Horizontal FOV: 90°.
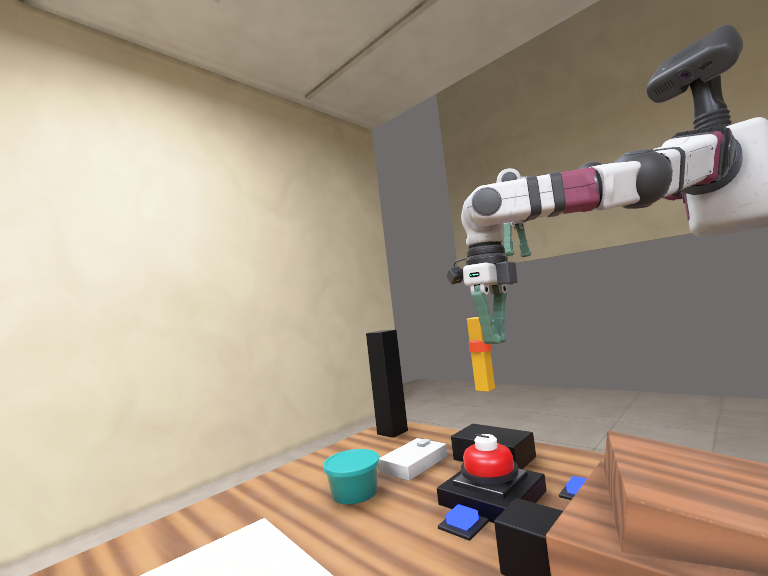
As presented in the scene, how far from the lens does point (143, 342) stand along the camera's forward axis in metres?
2.52

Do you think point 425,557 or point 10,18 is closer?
point 425,557

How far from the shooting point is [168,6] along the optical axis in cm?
242.7

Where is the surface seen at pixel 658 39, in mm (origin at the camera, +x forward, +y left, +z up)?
(4061, -2917, 2641)

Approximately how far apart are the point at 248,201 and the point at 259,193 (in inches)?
5.39

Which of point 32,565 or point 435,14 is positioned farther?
point 435,14

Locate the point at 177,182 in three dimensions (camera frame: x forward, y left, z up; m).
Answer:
(2.800, 1.513, 0.773)

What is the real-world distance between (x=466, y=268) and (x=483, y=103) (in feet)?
18.51

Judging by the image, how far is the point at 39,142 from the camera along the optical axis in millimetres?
2262

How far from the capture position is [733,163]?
2.449ft

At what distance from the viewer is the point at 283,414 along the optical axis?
10.480ft

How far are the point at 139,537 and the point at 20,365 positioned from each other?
215.4 centimetres

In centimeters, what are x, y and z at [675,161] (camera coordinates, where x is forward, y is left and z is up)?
(57.9, -44.2, 19.2)

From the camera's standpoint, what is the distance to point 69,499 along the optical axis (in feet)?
7.13

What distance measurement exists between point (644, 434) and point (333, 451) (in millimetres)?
2720

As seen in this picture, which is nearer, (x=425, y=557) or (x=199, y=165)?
(x=425, y=557)

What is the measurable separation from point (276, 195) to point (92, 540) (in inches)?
104.17

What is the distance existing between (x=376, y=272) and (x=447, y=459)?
344.6cm

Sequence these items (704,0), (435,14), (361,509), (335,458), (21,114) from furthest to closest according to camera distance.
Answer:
(704,0) → (435,14) → (21,114) → (335,458) → (361,509)

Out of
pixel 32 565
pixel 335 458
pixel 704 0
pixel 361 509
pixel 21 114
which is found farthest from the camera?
pixel 704 0

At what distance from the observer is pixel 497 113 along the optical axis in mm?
5328

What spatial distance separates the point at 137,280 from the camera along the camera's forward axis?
8.341 ft

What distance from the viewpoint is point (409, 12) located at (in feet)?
8.85
